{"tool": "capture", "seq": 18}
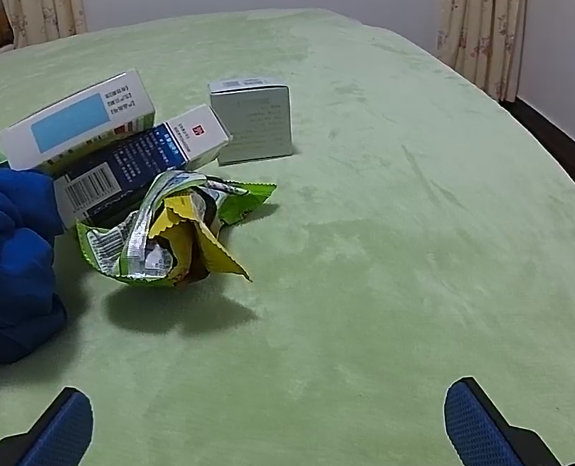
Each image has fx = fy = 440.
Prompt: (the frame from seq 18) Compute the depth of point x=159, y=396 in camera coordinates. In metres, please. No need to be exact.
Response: Approximately 0.16 m.

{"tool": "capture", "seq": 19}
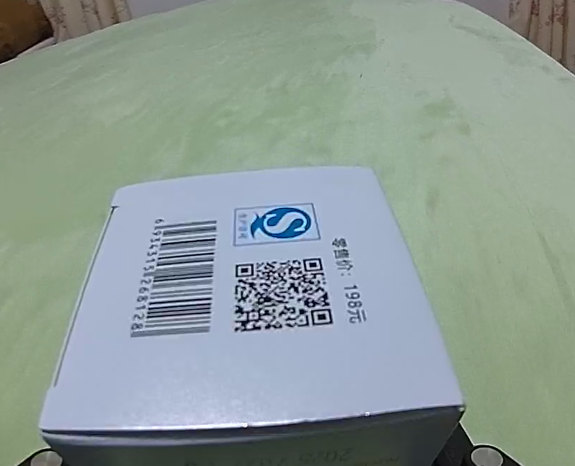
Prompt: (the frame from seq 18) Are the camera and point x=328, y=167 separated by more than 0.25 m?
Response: Yes.

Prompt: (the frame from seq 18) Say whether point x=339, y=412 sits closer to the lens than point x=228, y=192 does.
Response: Yes.

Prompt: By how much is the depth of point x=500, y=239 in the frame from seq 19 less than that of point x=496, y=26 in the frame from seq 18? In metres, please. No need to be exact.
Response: 1.61 m.

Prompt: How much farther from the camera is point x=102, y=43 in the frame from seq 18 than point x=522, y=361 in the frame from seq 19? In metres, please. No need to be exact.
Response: 0.92 m.

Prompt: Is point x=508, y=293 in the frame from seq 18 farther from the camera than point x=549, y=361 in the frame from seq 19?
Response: Yes.

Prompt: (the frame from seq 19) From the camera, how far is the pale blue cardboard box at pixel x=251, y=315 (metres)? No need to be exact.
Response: Approximately 0.07 m.

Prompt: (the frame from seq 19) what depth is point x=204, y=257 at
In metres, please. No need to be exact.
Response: Approximately 0.08 m.

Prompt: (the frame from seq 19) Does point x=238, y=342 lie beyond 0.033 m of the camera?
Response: Yes.

